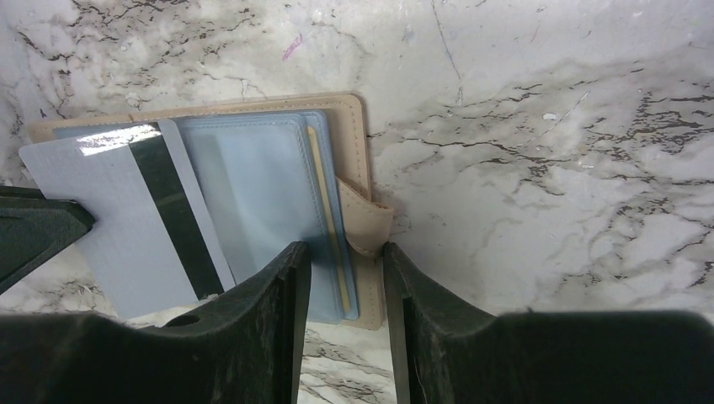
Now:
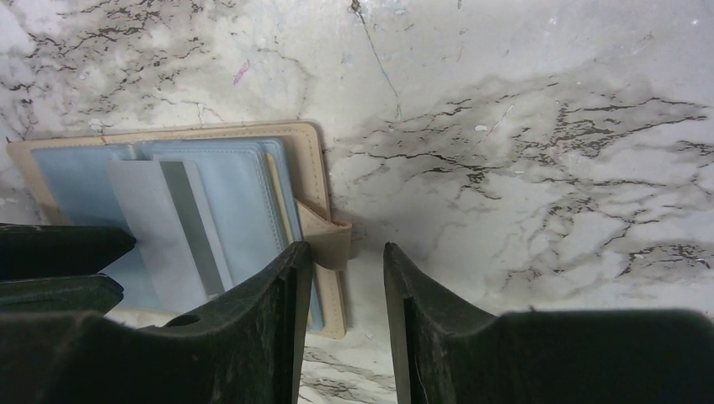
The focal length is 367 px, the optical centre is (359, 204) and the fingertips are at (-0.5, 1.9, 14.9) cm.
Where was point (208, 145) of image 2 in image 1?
[245, 118]
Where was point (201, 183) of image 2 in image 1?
[235, 158]
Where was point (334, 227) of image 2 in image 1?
[376, 209]
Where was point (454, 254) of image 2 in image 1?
[505, 253]
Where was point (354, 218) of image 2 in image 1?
[398, 209]
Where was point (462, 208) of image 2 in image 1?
[519, 203]
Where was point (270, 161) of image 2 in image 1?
[311, 134]
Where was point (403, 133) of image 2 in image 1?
[463, 119]
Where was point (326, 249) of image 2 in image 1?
[364, 234]
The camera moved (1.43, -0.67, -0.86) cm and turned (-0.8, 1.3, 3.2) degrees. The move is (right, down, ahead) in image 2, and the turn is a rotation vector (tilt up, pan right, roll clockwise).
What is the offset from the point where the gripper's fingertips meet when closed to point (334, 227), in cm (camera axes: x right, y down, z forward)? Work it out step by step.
In image 1: (376, 209)
Lens distortion: small
Corrected for the turn = (376, 209) rotated by (0.8, -1.3, -3.2) degrees = (368, 203)
Parallax in x = 368 - 334 = 34 px
Pixels from centre = 368 - 359 = 9 px
Depth = (focal length * move right - pixels from centre * move ahead) / parallax = (367 * 1.43 - 9 * (-0.86)) / 34 = (524.81 - (-7.74)) / 34 = 532.55 / 34 = 15.7 cm
Right of the camera = (x - centre x) * depth / focal length = (334 - 359) * 15.7 / 367 = -1.1 cm
Down from the camera = (y - centre y) * depth / focal length = (227 - 204) * 15.7 / 367 = 1.0 cm
Offset = (right, down, depth) - fingertips = (-1.1, 1.0, 15.7) - (-0.5, 1.9, 14.9) = (-0.6, -0.9, 0.8) cm
Between the fingers? maybe
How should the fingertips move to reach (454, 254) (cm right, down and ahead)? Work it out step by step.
In image 1: (505, 253)
Lens distortion: small
Corrected for the turn = (505, 253) rotated by (0.8, -1.3, -3.2) degrees = (498, 239)
Parallax in x = 498 - 454 = 44 px
Pixels from centre = 498 - 359 = 139 px
Depth = (focal length * move right - pixels from centre * move ahead) / parallax = (367 * 1.43 - 139 * (-0.86)) / 44 = (524.81 - (-119.54)) / 44 = 644.35 / 44 = 14.6 cm
Right of the camera = (x - centre x) * depth / focal length = (454 - 359) * 14.6 / 367 = 3.8 cm
Down from the camera = (y - centre y) * depth / focal length = (254 - 204) * 14.6 / 367 = 2.0 cm
Offset = (right, down, depth) - fingertips = (3.8, 2.0, 14.6) - (-0.5, 1.9, 14.9) = (4.3, 0.1, -0.3) cm
Between the fingers? maybe
